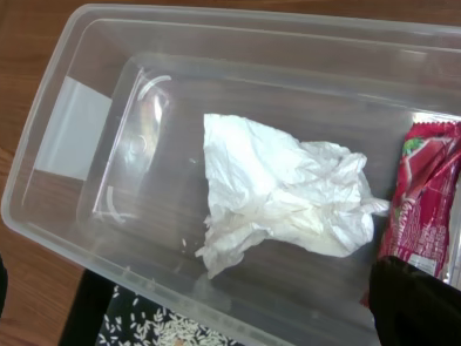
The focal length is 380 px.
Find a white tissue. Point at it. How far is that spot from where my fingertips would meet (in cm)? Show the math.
Where the fingertips would meet: at (186, 271), depth ≈ 9.5 cm
White tissue: at (289, 195), depth ≈ 27.1 cm
Ahead = object depth − fingertip depth = 27.1 − 9.5 = 17.6 cm
Right of the fingertips ≈ 7.1 cm
Down from the fingertips ≈ 0.8 cm
Distance = √(ahead² + right² + down²) = √(17.6² + 7.1² + 0.8²) = 19.0 cm
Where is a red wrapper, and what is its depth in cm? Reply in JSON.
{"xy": [438, 144], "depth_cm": 25.3}
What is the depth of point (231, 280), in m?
0.308
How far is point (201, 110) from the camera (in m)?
0.355
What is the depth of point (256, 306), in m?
0.294
